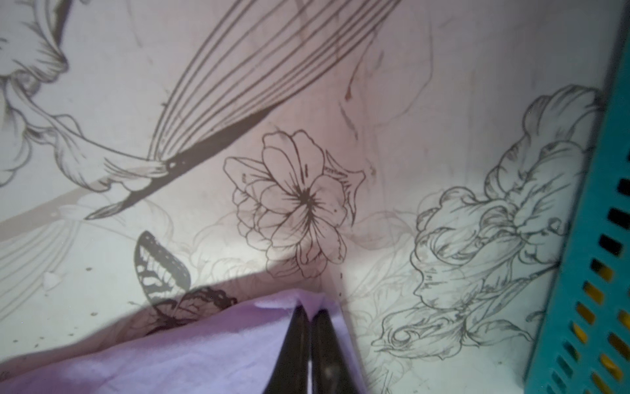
1. what sideways move puts the gripper in line with the purple cloth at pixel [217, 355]?
A. 4.5 cm right B. 4.5 cm left
B
2. Is the purple cloth higher or lower than the gripper's aim point in the wrist camera, and by what distance?
A. 2.4 cm up B. 2.4 cm down
B
